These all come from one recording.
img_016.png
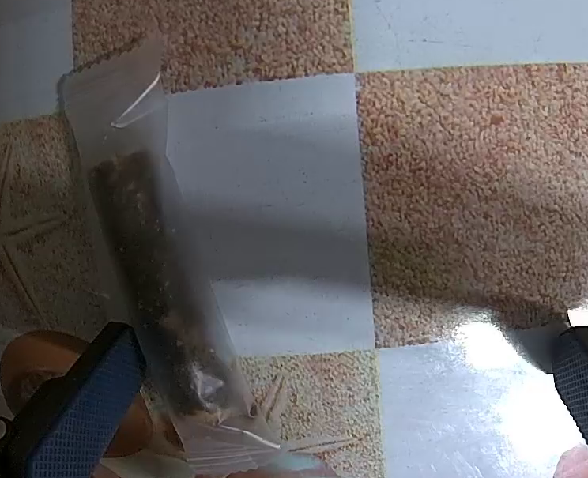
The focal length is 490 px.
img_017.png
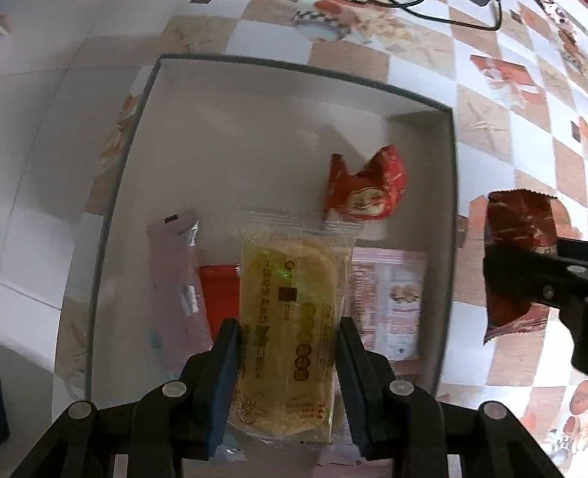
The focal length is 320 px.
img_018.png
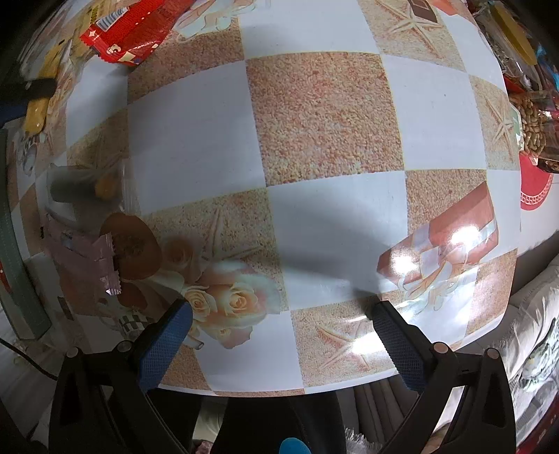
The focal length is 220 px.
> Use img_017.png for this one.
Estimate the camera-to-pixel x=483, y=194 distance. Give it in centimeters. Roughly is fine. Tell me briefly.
I'd estimate 25 cm.
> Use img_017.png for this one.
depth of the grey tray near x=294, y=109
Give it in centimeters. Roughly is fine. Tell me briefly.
Roughly 23 cm.
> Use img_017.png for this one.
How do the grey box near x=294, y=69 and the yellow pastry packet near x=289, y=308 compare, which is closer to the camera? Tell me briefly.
Pretty sure it's the yellow pastry packet.
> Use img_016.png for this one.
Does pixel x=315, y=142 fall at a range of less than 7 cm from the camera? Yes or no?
no
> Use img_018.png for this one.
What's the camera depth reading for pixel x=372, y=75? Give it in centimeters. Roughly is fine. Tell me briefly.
Roughly 8 cm from the viewpoint.
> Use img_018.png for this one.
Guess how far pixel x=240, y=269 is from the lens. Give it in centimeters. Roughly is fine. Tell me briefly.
I'd estimate 11 cm.
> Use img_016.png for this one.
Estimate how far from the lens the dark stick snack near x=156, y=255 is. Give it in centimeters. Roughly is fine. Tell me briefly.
Roughly 13 cm from the viewpoint.
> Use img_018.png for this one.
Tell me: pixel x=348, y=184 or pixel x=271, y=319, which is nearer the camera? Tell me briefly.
Pixel x=348, y=184 is in front.
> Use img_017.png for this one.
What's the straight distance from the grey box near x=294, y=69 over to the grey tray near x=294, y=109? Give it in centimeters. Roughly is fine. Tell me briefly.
Roughly 3 cm.
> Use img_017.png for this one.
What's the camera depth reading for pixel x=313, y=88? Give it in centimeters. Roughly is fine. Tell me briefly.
22 cm or so.
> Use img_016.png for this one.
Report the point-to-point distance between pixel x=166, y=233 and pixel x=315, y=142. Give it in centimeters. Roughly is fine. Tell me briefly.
That's roughly 5 cm.
